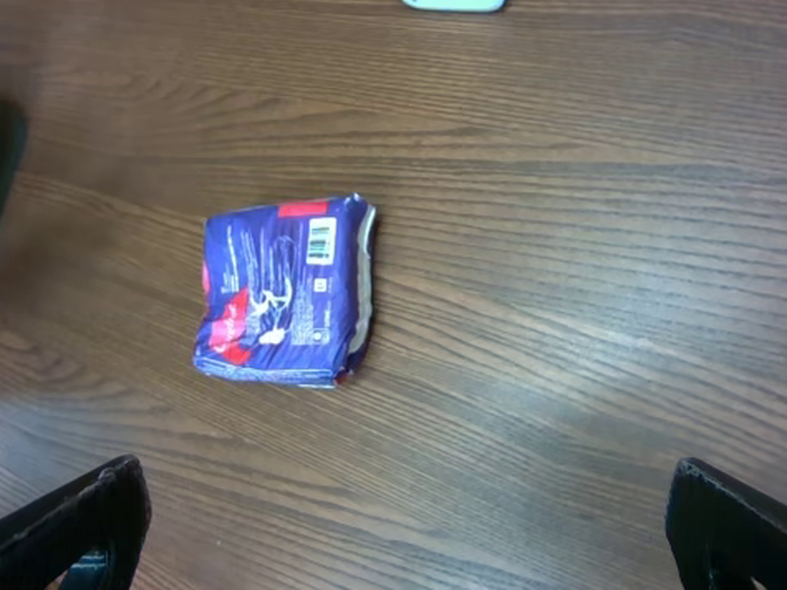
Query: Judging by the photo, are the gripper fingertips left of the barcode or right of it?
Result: right
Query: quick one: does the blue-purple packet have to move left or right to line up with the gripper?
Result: right
